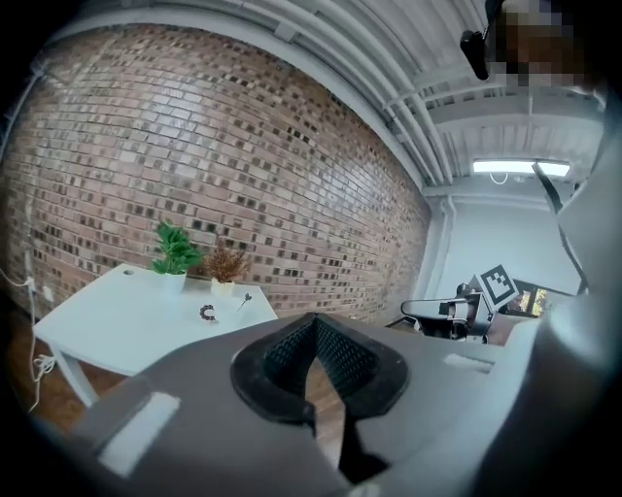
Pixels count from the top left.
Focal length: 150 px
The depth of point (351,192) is 116.9 cm.
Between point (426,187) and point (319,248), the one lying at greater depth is point (426,187).
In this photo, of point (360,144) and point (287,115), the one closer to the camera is point (287,115).
